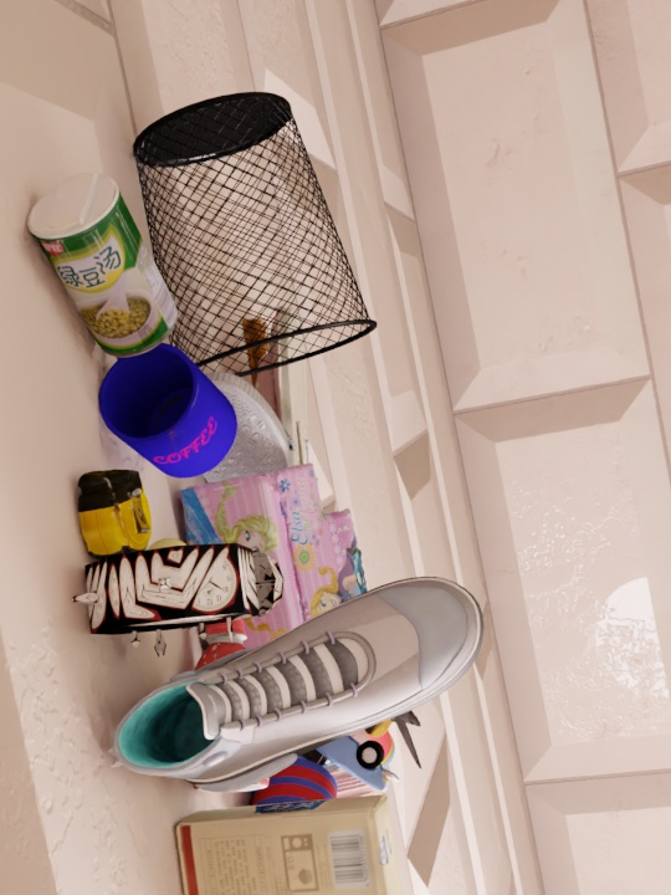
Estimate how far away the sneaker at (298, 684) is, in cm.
77.3
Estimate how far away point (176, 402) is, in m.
0.839
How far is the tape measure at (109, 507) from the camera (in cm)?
80.0
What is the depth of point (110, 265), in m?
0.783
